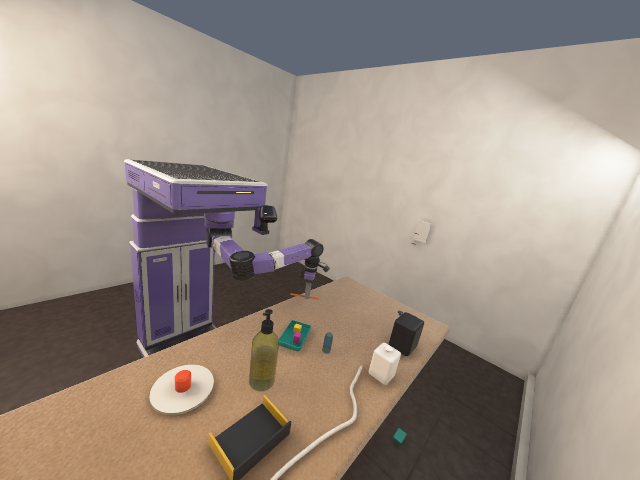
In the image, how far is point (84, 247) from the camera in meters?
2.531

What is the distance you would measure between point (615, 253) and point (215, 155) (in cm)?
367.0

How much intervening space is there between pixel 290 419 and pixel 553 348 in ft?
7.763

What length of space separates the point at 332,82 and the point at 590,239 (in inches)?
121.17

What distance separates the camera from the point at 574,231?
2020mm

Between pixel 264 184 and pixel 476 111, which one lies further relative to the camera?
pixel 476 111

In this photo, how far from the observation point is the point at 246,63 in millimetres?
3130

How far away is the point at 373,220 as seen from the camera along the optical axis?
318.4 cm

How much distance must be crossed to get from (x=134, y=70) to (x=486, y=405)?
4203 mm

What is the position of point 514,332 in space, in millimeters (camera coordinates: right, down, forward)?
(1784, 848, 2370)

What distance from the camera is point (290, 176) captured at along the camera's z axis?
4.055 m

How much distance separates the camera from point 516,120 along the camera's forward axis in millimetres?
2163

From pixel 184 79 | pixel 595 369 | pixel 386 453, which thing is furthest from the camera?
pixel 184 79

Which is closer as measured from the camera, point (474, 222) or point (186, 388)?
point (186, 388)

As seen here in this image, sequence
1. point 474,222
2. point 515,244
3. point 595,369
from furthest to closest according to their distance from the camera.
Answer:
1. point 474,222
2. point 515,244
3. point 595,369

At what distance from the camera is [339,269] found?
3647 millimetres

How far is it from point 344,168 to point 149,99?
7.244ft

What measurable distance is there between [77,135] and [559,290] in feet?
14.111

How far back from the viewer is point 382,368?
1060 millimetres

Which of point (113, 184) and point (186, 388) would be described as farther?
point (113, 184)

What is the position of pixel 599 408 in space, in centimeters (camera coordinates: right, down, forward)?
(110.0, 66.3, 101.7)

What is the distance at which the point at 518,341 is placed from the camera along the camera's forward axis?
2.359 metres

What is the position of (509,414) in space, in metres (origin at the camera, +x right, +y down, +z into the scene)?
(1.460, 1.345, 1.991)
